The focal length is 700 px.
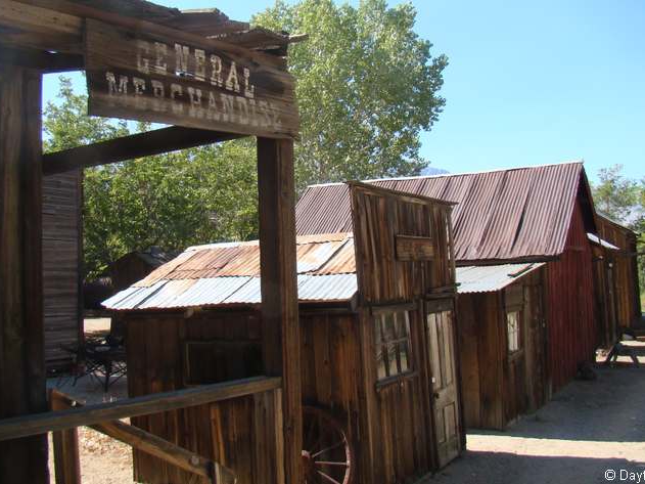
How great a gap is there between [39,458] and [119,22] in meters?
2.47

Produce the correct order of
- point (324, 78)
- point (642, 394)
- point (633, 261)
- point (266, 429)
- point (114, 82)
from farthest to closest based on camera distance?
point (324, 78) → point (633, 261) → point (642, 394) → point (266, 429) → point (114, 82)

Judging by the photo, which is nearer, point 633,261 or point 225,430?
point 225,430

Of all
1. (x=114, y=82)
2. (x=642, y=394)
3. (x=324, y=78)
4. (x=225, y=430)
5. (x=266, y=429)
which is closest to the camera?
(x=114, y=82)

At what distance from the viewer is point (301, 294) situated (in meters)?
7.90

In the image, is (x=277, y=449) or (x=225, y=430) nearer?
(x=277, y=449)

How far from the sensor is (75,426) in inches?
142

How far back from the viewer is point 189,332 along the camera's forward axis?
8.71 m

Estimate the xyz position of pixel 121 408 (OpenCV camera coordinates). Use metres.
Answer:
(-1.10, 0.91, 3.83)

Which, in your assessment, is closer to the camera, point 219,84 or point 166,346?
point 219,84

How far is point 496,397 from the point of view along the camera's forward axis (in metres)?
12.2

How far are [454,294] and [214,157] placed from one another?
1940cm

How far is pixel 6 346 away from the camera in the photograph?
12.4 feet

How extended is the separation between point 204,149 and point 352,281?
2149cm

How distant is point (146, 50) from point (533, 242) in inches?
490

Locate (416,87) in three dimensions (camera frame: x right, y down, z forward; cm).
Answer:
(491, -805, 3650)

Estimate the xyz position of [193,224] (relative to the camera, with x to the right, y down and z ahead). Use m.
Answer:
(-4.68, -0.63, 25.38)

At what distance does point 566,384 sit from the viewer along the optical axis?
1605 cm

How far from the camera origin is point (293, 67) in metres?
35.1

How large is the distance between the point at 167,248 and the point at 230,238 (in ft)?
11.5

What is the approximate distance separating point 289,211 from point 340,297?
3.02 metres

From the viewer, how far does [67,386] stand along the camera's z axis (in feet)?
50.1

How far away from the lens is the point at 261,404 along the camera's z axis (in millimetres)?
4779
